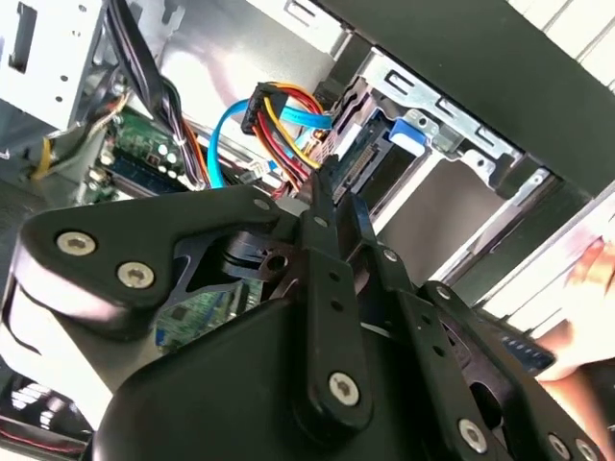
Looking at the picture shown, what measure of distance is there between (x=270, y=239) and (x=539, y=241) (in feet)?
0.465

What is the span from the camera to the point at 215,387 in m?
0.062

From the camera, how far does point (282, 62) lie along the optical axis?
304mm

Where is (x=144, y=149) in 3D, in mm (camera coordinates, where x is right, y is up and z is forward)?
(-140, 68, 328)

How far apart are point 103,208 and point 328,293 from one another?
51mm

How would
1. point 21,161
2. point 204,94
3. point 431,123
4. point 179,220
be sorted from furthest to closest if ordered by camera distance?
point 21,161 → point 204,94 → point 431,123 → point 179,220

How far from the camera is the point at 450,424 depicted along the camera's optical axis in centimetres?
6.6

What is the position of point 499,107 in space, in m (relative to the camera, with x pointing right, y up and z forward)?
(0.077, 0.048, 0.150)

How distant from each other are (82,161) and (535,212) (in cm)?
35.9

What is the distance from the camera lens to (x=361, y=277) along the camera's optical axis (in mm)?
120

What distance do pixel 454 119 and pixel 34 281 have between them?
153 mm

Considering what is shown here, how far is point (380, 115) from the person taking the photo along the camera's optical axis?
18.4 cm

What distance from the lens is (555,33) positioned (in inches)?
11.27

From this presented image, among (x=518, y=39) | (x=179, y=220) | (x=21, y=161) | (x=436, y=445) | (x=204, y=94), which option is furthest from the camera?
(x=21, y=161)

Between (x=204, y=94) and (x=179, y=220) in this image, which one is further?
(x=204, y=94)

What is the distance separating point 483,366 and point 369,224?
0.195ft

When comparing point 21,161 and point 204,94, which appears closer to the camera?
point 204,94

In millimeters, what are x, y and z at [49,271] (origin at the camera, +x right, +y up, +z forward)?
(-43, -7, 63)

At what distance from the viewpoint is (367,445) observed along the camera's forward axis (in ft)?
0.212

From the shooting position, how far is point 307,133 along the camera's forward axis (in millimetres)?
260

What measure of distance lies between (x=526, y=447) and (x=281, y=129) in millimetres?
135

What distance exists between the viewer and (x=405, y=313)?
0.301ft
